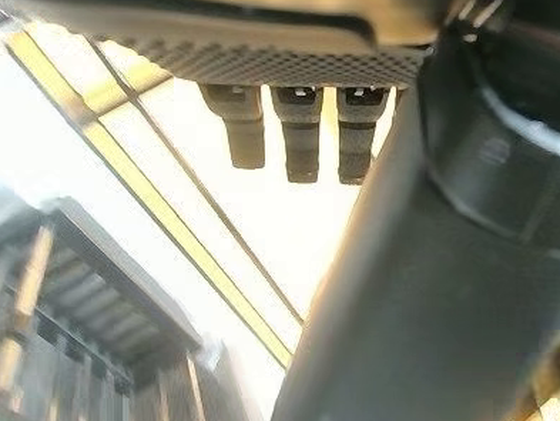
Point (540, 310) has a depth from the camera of 5.2 cm.
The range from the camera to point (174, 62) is 7.4 cm.
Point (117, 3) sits 5.3 cm from the camera.
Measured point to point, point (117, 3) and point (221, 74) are 2.8 cm apart.
